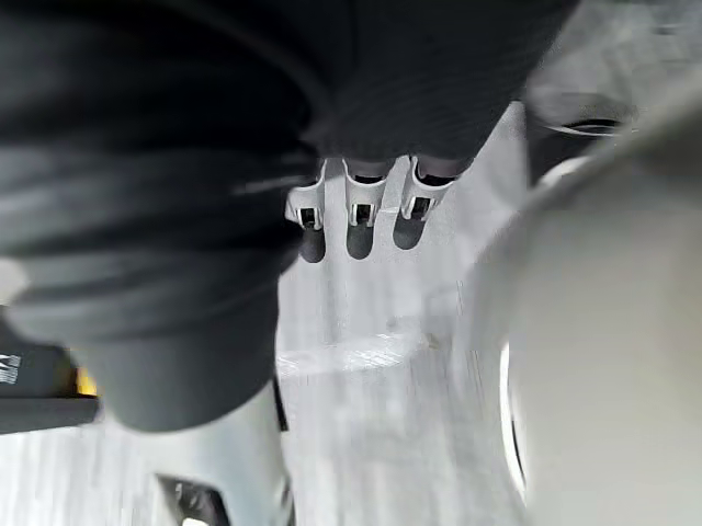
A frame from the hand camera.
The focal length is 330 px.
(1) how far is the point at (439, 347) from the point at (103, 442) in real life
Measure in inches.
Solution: Approximately 40.4 in
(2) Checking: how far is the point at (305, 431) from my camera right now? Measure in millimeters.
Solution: Approximately 673 mm
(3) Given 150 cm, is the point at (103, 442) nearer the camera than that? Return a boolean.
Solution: True
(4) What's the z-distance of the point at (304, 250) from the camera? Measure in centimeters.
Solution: Approximately 16.4 cm
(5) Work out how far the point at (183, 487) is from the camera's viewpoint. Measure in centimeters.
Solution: Approximately 6.1 cm
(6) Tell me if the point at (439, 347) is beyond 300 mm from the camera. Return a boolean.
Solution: True
